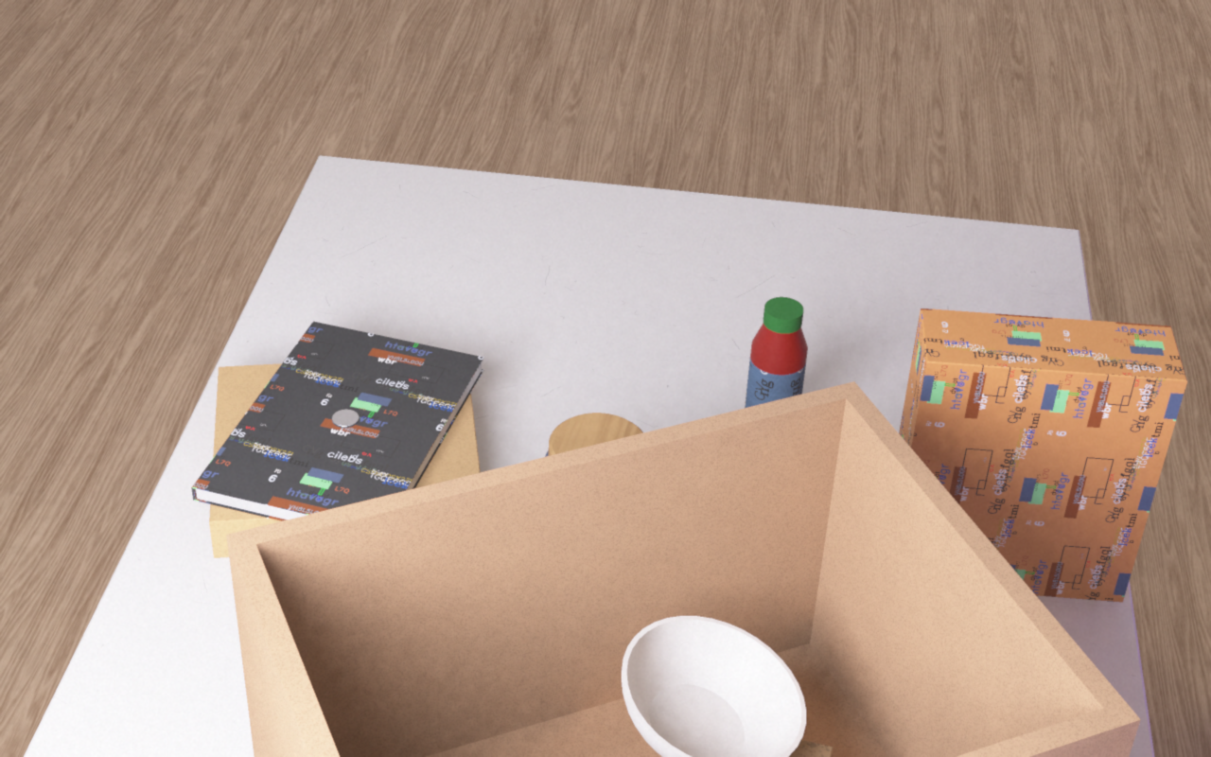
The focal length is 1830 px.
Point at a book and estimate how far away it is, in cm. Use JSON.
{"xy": [326, 458], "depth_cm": 133.6}
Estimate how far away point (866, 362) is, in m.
1.533
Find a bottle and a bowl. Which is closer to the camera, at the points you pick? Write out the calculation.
Bottle: pixel (778, 354), depth: about 139.2 cm
Bowl: pixel (710, 691), depth: about 113.5 cm
Depths: 113.5 < 139.2
Answer: bowl
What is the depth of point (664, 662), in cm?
112.8
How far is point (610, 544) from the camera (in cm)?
112.9
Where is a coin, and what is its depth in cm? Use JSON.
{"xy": [345, 418], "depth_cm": 136.9}
